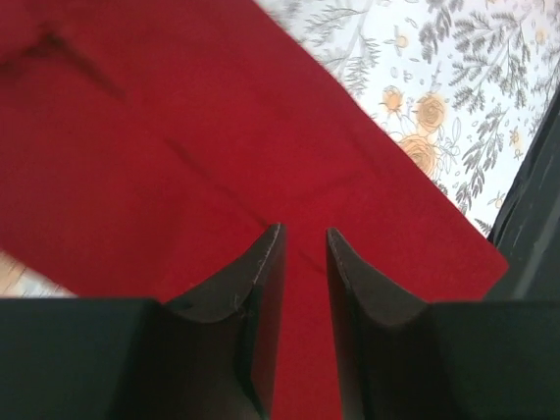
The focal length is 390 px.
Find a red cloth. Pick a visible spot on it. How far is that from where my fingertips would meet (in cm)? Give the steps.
Where the fingertips would meet: at (302, 234), depth ≈ 14.9 cm
Red cloth: at (171, 126), depth ≈ 25.7 cm
Forward = object depth - fingertip depth = 25.7 - 14.9 = 10.8 cm
Right of the fingertips ≈ -8.9 cm
Down from the fingertips ≈ -5.9 cm
Distance = sqrt(forward^2 + right^2 + down^2) = sqrt(10.8^2 + (-8.9)^2 + (-5.9)^2) = 15.2 cm
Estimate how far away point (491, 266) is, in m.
0.361
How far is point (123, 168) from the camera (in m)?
0.252
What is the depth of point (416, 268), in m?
0.337
